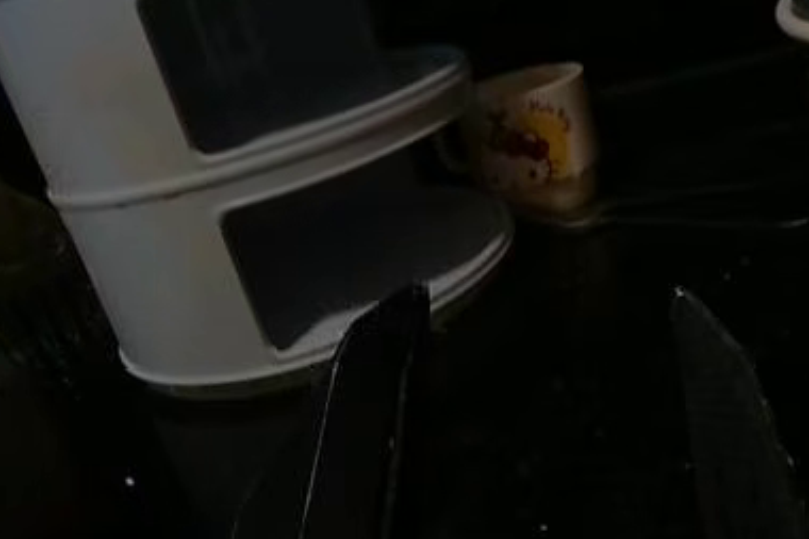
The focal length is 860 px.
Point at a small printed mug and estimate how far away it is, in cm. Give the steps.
Location: (531, 124)
Edge pixels: (470, 154), (593, 131)
Apparent size = sqrt((593 - 470)^2 + (154 - 131)^2) = 125 px
True size: about 7.8 cm
Depth = focal length * true size / apparent size = 860 * 7.8 / 125 = 53.7 cm
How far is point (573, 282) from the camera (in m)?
0.445
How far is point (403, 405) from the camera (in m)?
0.080
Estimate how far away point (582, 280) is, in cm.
44.5
